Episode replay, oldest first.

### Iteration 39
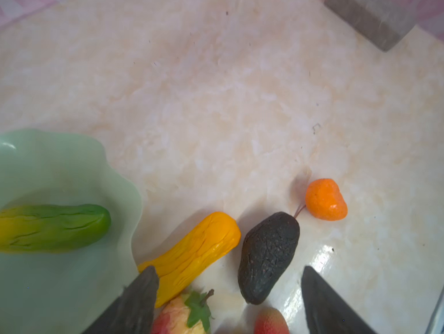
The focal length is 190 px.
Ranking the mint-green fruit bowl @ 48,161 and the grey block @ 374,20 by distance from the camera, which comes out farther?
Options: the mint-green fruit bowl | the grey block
the grey block
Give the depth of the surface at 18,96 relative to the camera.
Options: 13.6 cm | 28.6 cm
28.6 cm
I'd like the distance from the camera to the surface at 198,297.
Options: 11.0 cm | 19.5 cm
19.5 cm

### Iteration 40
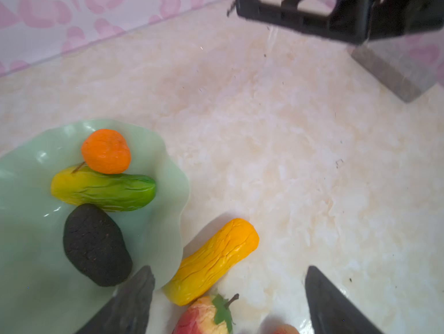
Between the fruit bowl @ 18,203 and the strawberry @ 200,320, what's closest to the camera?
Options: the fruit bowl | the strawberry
the strawberry
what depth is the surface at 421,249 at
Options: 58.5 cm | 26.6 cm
26.6 cm

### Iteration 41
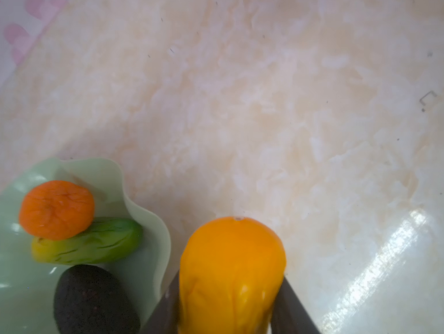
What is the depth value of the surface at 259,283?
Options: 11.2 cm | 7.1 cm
7.1 cm
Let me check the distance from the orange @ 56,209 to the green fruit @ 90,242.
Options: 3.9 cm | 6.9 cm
3.9 cm

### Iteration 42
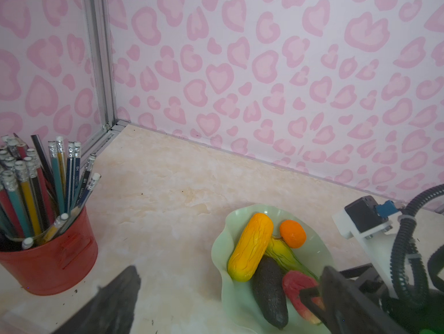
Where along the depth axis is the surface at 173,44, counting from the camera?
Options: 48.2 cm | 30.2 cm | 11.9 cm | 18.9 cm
48.2 cm
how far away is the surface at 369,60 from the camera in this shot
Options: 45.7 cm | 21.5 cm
45.7 cm
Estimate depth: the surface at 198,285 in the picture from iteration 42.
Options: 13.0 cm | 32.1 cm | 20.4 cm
32.1 cm

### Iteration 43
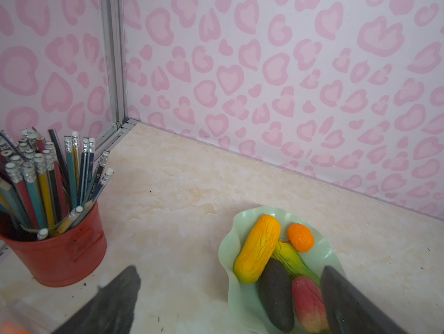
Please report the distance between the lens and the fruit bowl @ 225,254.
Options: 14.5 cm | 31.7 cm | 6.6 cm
31.7 cm

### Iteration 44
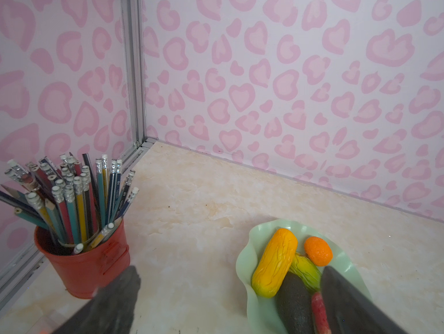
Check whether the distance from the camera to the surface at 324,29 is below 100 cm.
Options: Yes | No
Yes
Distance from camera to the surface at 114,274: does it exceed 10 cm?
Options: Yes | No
Yes
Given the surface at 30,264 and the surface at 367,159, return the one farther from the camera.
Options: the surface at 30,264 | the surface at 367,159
the surface at 367,159
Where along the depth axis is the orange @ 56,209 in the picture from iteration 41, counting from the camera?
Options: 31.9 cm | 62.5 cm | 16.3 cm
16.3 cm
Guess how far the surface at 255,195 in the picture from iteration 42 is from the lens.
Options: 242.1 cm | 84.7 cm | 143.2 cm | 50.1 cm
50.1 cm
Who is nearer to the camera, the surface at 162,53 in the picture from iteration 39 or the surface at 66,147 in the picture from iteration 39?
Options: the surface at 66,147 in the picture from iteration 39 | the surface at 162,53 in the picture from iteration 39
the surface at 66,147 in the picture from iteration 39
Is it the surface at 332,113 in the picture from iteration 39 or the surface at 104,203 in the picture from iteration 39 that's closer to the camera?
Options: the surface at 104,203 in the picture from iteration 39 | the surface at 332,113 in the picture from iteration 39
the surface at 104,203 in the picture from iteration 39
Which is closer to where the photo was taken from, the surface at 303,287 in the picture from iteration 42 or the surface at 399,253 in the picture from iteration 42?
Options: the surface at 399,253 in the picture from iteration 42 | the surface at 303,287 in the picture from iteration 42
the surface at 399,253 in the picture from iteration 42
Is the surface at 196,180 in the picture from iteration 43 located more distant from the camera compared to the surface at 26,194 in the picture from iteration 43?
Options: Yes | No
Yes
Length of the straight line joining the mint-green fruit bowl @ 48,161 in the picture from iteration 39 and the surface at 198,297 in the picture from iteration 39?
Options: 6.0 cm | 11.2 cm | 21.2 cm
21.2 cm
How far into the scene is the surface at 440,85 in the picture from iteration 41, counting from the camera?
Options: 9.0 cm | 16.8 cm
16.8 cm
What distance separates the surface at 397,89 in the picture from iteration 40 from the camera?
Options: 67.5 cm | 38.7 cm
38.7 cm
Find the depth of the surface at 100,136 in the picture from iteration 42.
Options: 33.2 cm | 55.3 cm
55.3 cm
